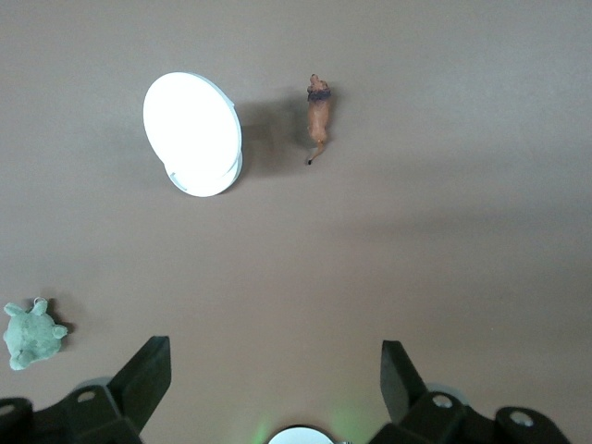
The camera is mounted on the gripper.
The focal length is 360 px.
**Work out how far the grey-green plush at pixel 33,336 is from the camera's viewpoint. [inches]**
25.0 in

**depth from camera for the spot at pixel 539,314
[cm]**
64.3 cm

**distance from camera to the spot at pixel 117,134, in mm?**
579 mm

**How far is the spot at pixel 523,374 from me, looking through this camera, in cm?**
67.2 cm

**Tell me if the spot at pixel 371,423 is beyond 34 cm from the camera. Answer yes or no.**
yes

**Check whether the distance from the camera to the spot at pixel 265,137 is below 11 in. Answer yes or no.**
no

